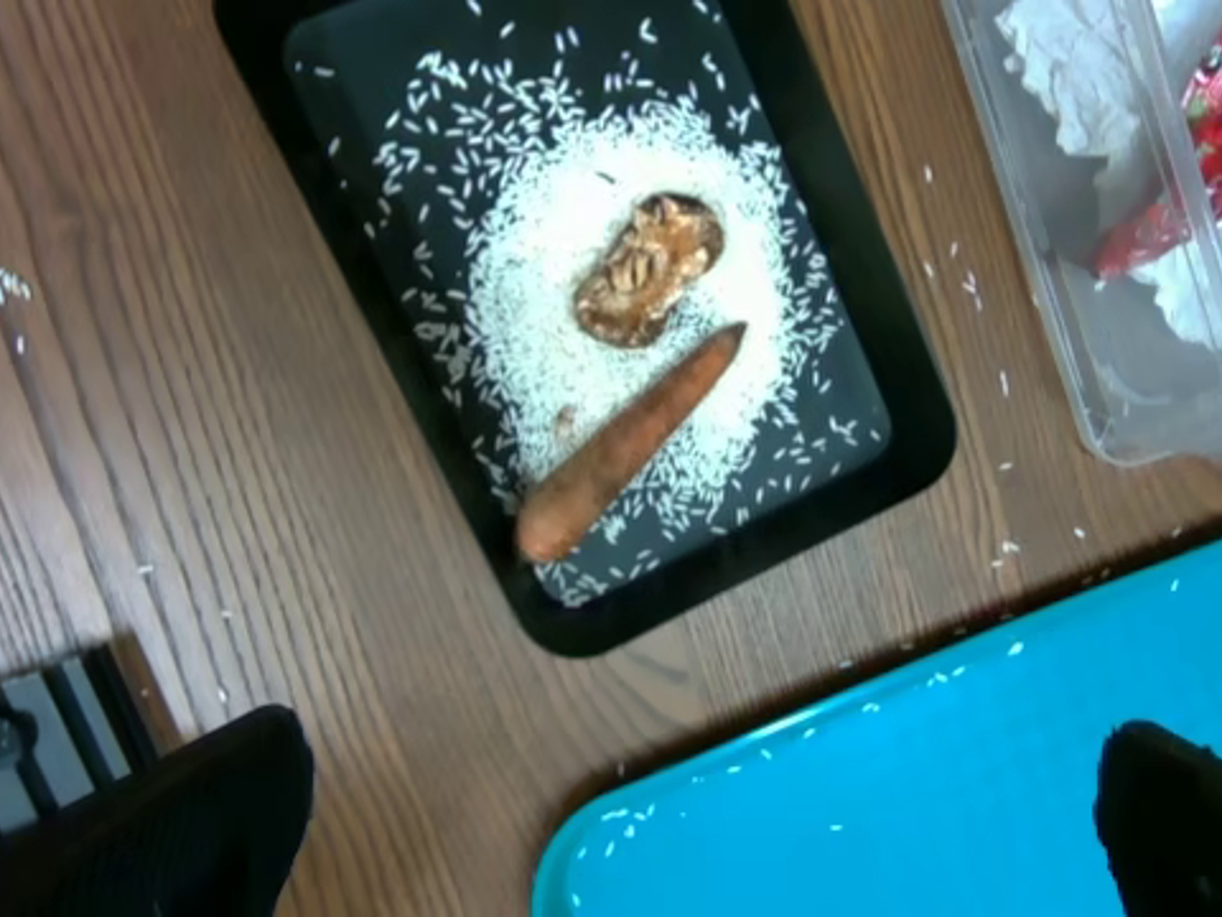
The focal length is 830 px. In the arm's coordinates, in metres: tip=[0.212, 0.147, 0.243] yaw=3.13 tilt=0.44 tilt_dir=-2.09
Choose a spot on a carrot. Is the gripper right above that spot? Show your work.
Carrot: at (579, 492)
Spot straight below the gripper: (574, 506)
Error right in the picture: about 0.002 m
Error up in the picture: about 0.005 m
Picture right, in the arm's axes = (cos(yaw), sin(yaw)) = (cos(3.13), sin(3.13)) = (-1.000, 0.012)
Picture up, in the arm's axes = (-sin(yaw), cos(yaw)) = (-0.012, -1.000)
Move = error right * picture right + error up * picture up = 0.002 * (-1.000, 0.012) + 0.005 * (-0.012, -1.000) = (-0.002, -0.005) m
New position = tip + move = (0.212, 0.147) + (-0.002, -0.005) = (0.210, 0.142) m
Distance to move = sqrt((-0.002)^2 + (-0.005)^2) = 0.005 m
Lined up (within 0.02 m)? 0.005 < 0.02, so yes
